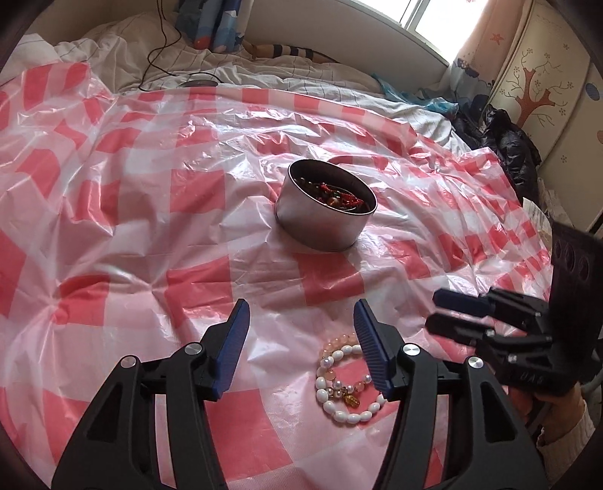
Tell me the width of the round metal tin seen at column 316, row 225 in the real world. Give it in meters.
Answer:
Approximately 0.087 meters.
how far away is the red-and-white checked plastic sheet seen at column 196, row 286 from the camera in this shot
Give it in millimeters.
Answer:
The camera is 158 millimeters from the red-and-white checked plastic sheet seen at column 196, row 286.
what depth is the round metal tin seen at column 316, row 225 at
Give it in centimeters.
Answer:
Approximately 20.8 centimeters.
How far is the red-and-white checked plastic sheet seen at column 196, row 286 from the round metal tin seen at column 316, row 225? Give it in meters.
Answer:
Just about 0.114 meters.
